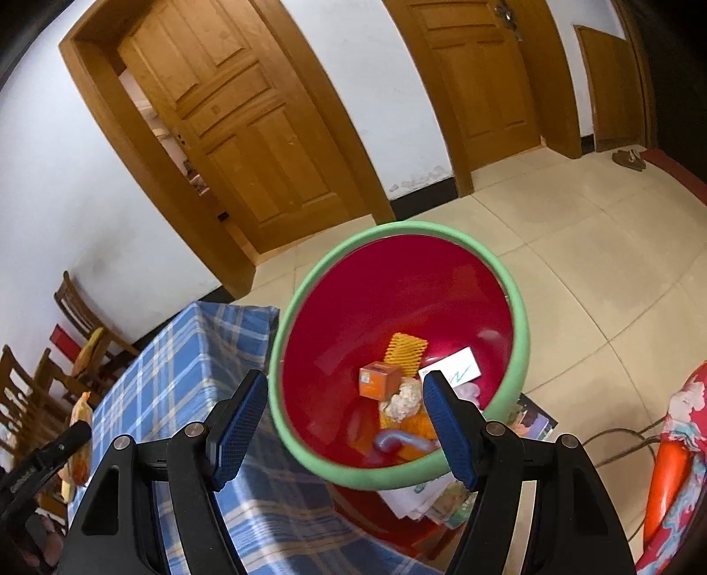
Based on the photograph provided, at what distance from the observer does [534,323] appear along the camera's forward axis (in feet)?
2.218

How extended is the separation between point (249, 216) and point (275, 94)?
759mm

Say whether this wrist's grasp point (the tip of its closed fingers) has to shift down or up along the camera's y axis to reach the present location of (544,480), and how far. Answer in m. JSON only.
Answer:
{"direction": "down", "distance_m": 0.018}

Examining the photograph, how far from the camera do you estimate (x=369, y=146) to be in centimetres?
103.4

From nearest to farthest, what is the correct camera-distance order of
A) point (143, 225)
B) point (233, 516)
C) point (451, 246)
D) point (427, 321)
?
1. point (233, 516)
2. point (451, 246)
3. point (427, 321)
4. point (143, 225)

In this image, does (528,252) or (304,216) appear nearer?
(528,252)

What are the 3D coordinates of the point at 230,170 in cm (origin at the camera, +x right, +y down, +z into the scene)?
(-65.6, -74.1, 131.2)

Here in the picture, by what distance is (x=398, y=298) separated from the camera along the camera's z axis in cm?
35.2

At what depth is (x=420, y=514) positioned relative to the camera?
0.977 feet

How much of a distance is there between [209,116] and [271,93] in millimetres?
367

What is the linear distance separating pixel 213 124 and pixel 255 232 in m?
0.730

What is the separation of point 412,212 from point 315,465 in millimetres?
1285

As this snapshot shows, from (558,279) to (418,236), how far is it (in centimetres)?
77.6

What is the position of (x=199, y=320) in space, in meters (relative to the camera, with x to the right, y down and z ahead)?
(-0.222, 0.027, 0.368)

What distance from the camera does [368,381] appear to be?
377 millimetres

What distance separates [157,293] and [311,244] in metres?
1.015

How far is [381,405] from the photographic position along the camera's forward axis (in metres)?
0.399

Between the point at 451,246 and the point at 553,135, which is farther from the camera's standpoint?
the point at 553,135

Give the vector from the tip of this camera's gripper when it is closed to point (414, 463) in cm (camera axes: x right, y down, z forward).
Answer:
(4.0, 6.2, 1.4)

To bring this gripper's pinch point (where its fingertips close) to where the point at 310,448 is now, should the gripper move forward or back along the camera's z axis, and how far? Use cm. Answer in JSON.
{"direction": "forward", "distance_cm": 6.3}

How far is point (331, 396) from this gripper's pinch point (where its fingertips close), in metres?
0.223

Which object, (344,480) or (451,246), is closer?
(344,480)

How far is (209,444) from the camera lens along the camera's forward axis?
0.065 m

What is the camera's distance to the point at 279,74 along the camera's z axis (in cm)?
90.9

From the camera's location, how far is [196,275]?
136.8 cm

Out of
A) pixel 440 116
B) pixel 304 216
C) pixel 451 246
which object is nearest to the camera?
pixel 451 246

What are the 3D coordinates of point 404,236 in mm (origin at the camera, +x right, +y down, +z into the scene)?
(60, -70, 278)
